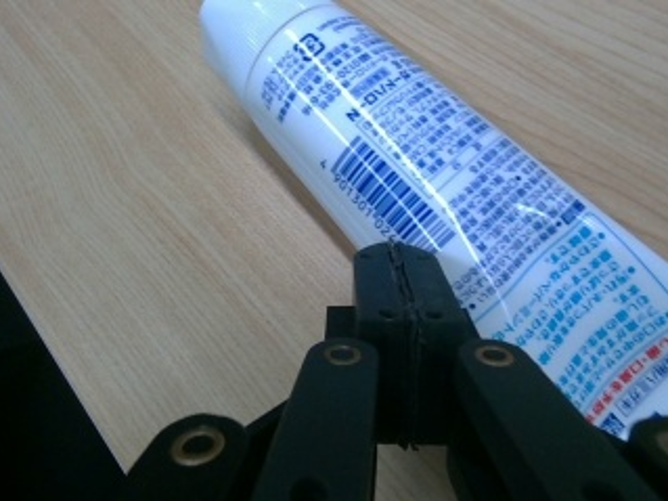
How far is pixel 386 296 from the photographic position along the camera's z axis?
0.271ft

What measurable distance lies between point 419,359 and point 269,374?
62mm

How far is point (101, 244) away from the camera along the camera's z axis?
151 millimetres

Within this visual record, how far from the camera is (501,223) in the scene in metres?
0.103

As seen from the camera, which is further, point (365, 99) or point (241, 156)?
point (241, 156)

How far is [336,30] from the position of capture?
11.4cm

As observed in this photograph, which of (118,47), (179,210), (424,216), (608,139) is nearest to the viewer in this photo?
(424,216)

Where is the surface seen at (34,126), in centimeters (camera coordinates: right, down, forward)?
(-11.1, -4.6, 17.3)

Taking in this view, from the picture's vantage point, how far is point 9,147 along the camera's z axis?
17.2cm

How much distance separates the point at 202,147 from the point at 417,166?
0.081 m

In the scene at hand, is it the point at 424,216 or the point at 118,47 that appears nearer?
the point at 424,216

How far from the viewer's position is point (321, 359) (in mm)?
71

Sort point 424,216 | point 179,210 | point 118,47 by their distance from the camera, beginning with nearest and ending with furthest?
1. point 424,216
2. point 179,210
3. point 118,47

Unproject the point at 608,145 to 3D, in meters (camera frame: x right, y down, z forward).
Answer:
(0.078, -0.030, 0.126)

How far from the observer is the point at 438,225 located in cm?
10.0

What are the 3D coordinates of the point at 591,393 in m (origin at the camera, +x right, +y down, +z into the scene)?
(0.058, 0.032, 0.099)

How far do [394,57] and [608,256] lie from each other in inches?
2.76

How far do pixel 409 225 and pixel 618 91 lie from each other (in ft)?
0.288

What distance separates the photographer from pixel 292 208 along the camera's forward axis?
0.460 feet

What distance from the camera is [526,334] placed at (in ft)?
0.334

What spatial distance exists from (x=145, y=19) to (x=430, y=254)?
0.155m

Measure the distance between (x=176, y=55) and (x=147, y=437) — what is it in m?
0.131

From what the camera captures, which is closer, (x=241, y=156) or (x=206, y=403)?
(x=206, y=403)
